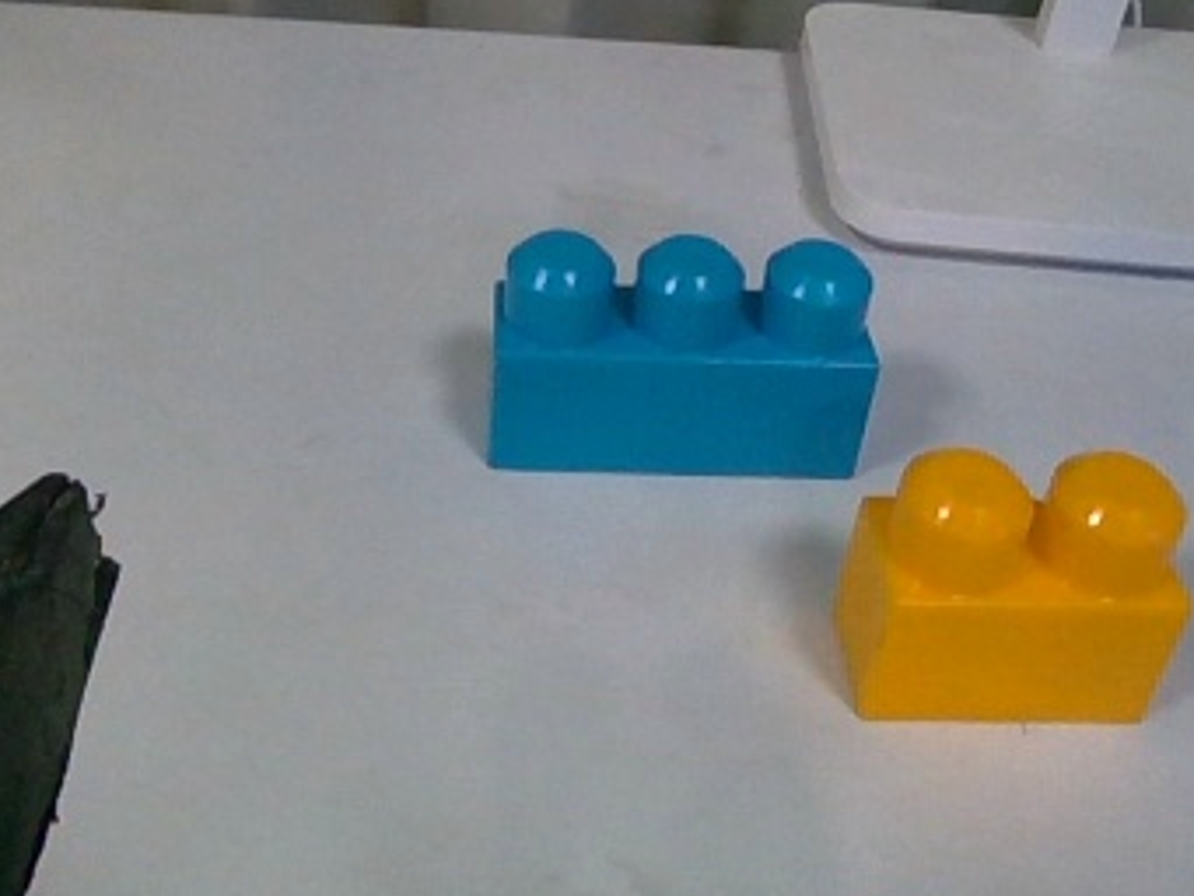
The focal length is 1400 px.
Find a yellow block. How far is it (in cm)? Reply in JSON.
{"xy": [989, 603], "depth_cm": 28.3}
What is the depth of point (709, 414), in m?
0.352
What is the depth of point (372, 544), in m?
0.339
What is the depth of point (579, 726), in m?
0.298
